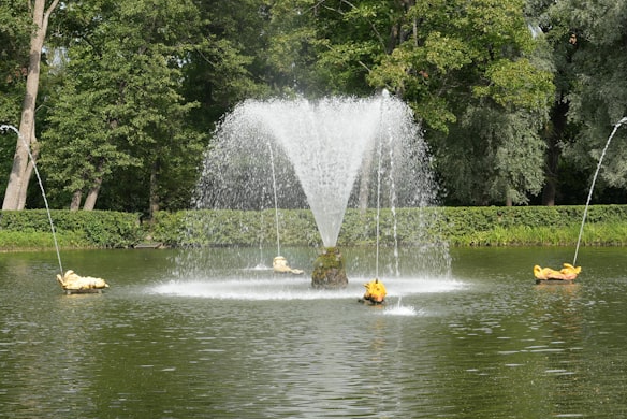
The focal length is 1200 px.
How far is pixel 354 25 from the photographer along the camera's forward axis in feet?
179

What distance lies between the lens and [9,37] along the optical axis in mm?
58492

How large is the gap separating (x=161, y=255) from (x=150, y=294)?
18.5 meters

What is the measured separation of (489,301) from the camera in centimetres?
2540

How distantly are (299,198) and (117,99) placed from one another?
31.8ft

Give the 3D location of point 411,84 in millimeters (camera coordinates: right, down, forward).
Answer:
(4189, -5340, 51241)

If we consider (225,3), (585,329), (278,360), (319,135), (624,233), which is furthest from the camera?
(225,3)

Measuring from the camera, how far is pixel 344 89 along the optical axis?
56.2m

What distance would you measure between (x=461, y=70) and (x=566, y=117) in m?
6.36

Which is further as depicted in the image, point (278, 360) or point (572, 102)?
point (572, 102)

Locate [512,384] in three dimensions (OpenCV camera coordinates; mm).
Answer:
(2419, 2120, 14708)

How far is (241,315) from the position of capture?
22965 mm

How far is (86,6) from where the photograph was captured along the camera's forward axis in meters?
56.8

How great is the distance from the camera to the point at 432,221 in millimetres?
50219

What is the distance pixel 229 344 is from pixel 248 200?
40.1 metres

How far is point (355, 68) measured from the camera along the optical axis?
54.6m

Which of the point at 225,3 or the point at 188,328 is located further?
the point at 225,3

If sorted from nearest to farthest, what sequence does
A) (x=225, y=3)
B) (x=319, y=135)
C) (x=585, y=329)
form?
1. (x=585, y=329)
2. (x=319, y=135)
3. (x=225, y=3)

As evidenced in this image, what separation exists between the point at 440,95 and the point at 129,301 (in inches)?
1181

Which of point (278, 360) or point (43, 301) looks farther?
point (43, 301)

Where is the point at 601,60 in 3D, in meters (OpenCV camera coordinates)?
(13.35, -6.89, 55.86)

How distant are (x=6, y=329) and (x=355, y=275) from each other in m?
14.1

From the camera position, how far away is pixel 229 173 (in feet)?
195
